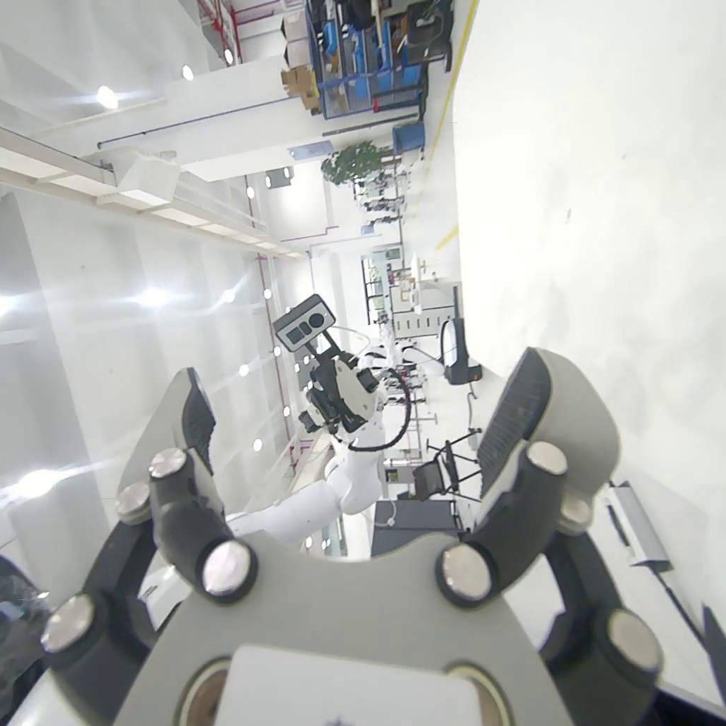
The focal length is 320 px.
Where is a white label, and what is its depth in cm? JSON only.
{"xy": [280, 695], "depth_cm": 4.5}
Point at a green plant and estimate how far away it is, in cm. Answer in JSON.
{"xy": [352, 163], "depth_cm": 526.3}
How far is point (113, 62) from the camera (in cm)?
478.8
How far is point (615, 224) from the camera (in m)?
0.236
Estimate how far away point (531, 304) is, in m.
0.387
